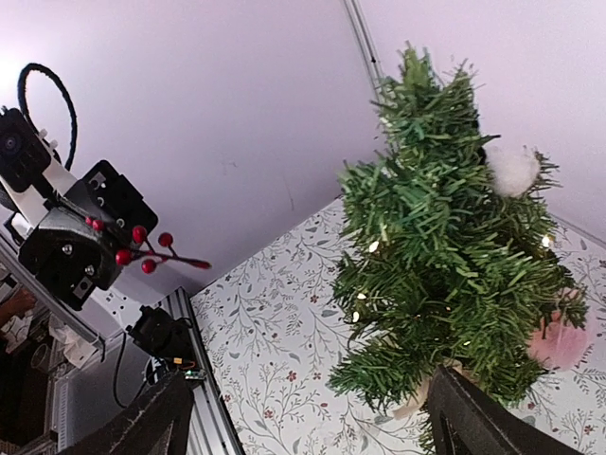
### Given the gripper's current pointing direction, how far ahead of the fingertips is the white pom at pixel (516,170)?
10 centimeters.

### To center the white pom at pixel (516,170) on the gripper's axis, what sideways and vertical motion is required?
13 centimeters right; 5 centimeters up.

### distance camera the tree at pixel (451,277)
18 centimeters.

